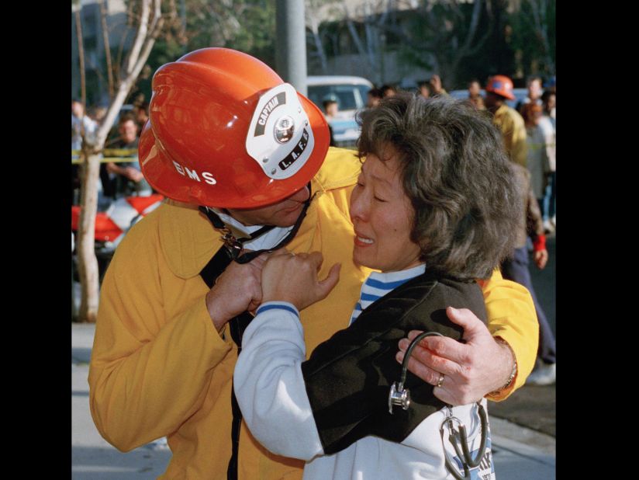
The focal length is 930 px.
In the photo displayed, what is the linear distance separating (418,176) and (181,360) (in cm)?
59

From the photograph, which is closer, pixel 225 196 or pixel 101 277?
pixel 225 196

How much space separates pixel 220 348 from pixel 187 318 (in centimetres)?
9

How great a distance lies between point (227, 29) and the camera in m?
36.4

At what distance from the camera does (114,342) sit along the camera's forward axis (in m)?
1.99

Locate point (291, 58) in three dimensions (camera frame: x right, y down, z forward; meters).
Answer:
(-0.13, -0.81, 4.18)

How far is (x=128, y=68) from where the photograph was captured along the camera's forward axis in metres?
8.04

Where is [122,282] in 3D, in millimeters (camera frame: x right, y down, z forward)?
(-429, 92, 2023)

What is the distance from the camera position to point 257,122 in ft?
6.60

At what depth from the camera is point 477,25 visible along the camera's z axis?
39230mm

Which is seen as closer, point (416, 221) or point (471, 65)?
point (416, 221)

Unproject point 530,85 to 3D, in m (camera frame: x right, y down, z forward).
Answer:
(3.33, -2.43, 14.75)

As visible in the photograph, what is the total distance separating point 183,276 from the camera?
2031mm

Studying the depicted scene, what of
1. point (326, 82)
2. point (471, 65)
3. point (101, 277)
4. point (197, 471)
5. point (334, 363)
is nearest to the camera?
point (334, 363)

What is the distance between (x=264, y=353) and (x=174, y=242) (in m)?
0.46

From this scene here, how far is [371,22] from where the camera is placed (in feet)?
137

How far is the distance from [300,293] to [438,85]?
11104 millimetres

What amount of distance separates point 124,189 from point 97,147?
7.72 feet

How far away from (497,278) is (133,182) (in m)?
8.42

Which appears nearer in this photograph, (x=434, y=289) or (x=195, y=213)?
(x=434, y=289)

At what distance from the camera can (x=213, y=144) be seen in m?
2.03

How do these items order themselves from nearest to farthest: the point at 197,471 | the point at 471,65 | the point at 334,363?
the point at 334,363 → the point at 197,471 → the point at 471,65

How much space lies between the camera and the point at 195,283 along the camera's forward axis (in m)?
2.05
